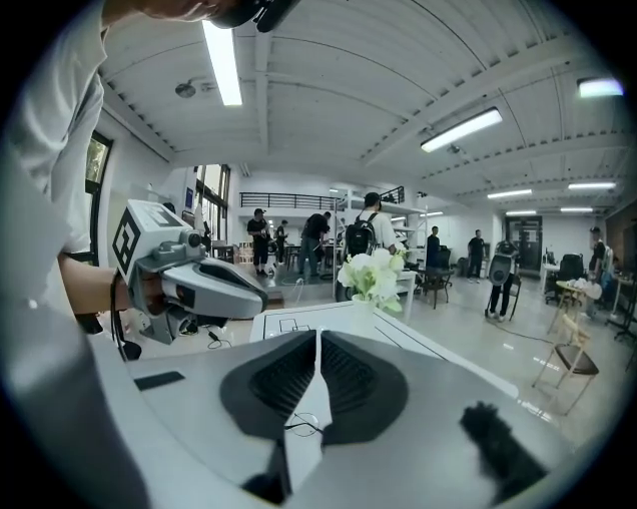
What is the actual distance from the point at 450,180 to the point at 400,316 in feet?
12.645

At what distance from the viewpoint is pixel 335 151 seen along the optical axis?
2.612 meters

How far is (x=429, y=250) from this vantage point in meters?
3.269

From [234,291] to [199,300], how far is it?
33 mm

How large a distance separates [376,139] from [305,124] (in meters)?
1.221

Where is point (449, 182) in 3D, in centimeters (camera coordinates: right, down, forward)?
(360.6, -200.3, 311.1)

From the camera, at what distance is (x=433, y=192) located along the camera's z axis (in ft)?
11.304

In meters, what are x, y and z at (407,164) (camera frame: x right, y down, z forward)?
(1.975, -2.021, 2.771)

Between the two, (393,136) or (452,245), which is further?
(452,245)

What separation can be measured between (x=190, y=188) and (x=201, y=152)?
1.170 metres

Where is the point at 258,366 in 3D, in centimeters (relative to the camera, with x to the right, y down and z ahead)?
(-2.6, 4.8, 5.4)

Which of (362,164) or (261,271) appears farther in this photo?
(261,271)

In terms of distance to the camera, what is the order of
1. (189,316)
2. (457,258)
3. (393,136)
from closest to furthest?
(189,316)
(393,136)
(457,258)

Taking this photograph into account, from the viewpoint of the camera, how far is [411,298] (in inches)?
70.81

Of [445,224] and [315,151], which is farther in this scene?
[445,224]

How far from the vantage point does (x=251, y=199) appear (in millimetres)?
4719

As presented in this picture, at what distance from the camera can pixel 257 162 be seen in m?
2.412

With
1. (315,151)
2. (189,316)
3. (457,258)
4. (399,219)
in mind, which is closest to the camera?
(189,316)

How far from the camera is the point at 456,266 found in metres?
4.061

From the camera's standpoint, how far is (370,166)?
9.560 feet

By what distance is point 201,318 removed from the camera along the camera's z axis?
0.126 m

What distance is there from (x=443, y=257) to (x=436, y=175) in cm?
211.5

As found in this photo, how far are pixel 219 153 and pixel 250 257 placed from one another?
3291 mm
